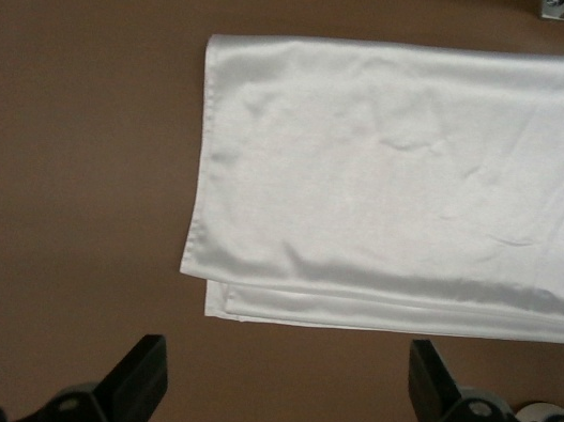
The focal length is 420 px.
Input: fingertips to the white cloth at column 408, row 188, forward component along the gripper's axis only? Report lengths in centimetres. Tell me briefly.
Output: 36.0 cm in the pointing direction.
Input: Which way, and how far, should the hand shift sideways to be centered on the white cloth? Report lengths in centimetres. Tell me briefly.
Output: From here, 12.7 cm to the right.
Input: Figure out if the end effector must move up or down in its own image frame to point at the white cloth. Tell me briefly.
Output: Direction: up.
